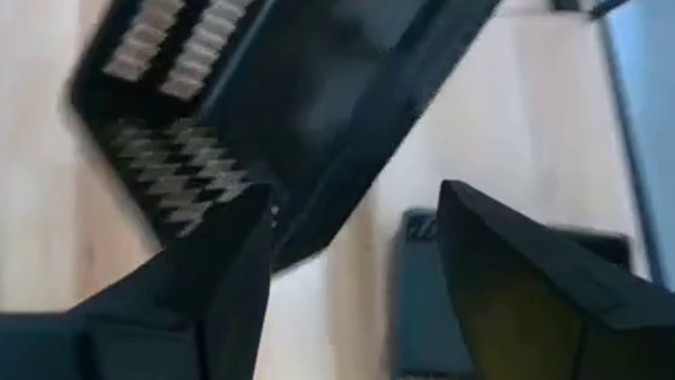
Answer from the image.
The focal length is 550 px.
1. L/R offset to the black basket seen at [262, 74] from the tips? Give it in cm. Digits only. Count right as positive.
-2.8
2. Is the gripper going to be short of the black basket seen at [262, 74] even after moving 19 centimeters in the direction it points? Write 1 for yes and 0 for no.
0
